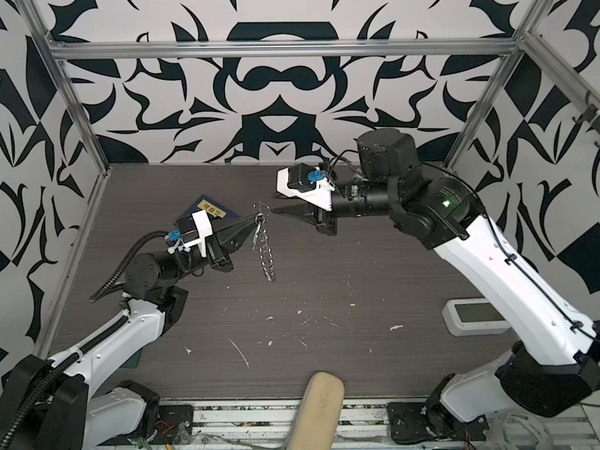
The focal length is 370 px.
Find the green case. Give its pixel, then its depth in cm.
(132, 363), 82.6 cm
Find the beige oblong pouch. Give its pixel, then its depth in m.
(315, 423), 0.729 m
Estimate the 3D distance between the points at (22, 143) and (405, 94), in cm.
102.6
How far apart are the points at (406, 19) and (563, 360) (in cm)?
81.1
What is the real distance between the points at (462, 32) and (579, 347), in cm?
81.6
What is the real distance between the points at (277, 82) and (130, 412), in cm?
85.7
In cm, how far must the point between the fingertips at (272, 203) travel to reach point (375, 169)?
18.6
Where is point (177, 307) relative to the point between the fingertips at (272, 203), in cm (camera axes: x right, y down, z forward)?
-16.0, 17.7, 2.3
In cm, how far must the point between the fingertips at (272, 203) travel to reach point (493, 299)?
32.7
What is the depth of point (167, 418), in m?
0.756
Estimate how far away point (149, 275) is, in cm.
54.4
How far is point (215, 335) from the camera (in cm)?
87.8
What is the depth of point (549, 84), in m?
0.831
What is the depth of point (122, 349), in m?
0.519
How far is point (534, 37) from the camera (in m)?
0.890
